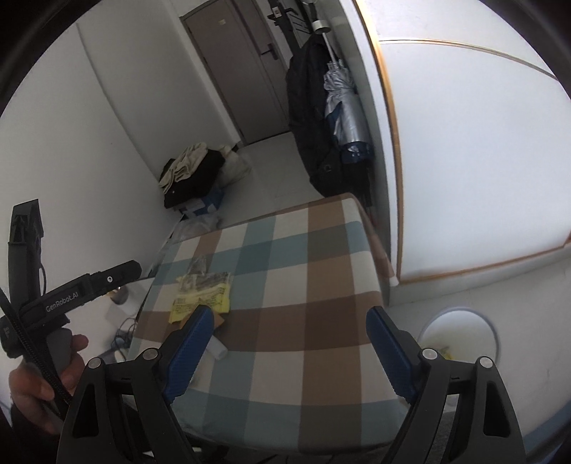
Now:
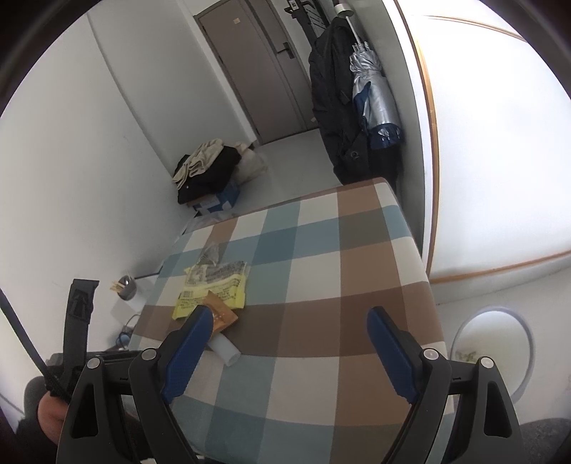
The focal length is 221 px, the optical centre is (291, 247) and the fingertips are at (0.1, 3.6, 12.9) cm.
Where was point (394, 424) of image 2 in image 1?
[352, 404]
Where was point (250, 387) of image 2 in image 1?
[236, 376]
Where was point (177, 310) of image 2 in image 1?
[172, 315]
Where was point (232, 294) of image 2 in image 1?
[219, 301]
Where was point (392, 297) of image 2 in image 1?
[347, 304]
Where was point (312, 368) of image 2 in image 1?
[283, 360]
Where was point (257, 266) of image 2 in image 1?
[239, 276]
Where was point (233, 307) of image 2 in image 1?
[220, 311]
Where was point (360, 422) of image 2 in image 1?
[321, 402]
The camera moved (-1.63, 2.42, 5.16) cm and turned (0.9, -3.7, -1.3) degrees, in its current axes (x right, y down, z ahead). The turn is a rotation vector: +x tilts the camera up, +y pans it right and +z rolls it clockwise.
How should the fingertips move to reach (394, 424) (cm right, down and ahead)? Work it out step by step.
In image 1: (352, 404)
Lens distortion: too large to triangulate
Estimated depth: about 11.3 cm
Right of the camera: about 7.9 cm
Down from the camera: about 13.4 cm
From the fingertips = (right, down, depth) - fingertips = (7.9, 13.4, 11.3) - (0.1, 3.6, 12.9) = (7.8, 9.8, -1.6) cm
If I closed now, would that point be between the fingertips? no
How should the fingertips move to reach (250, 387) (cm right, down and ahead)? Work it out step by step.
In image 1: (236, 376)
Lens distortion: too large to triangulate
Estimated depth: about 18.3 cm
Right of the camera: about -4.0 cm
Down from the camera: about 13.7 cm
From the fingertips = (right, down, depth) - fingertips = (-4.0, 13.7, 18.3) - (0.1, 3.6, 12.9) = (-4.1, 10.1, 5.4) cm
If I closed now, would that point be between the fingertips? no
